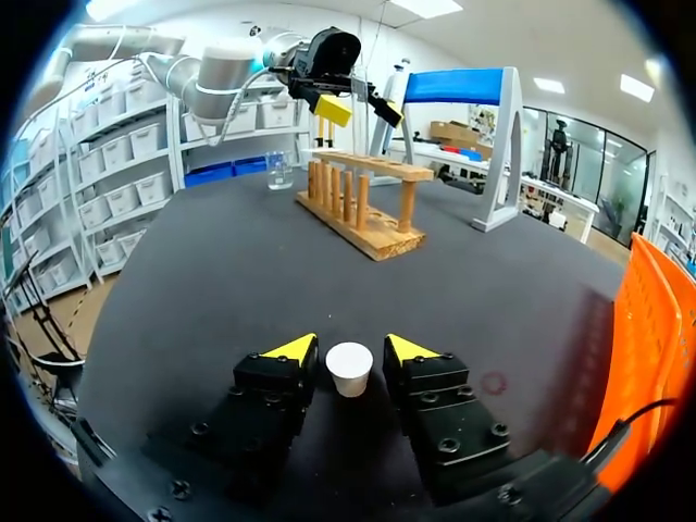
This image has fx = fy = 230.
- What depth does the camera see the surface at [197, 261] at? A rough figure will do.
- about 21cm
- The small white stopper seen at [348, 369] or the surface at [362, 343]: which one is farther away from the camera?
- the surface at [362, 343]
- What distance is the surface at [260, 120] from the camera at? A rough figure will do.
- about 152cm
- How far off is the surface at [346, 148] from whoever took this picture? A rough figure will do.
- about 254cm
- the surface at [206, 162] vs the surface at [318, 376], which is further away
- the surface at [206, 162]
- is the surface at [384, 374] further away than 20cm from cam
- nope
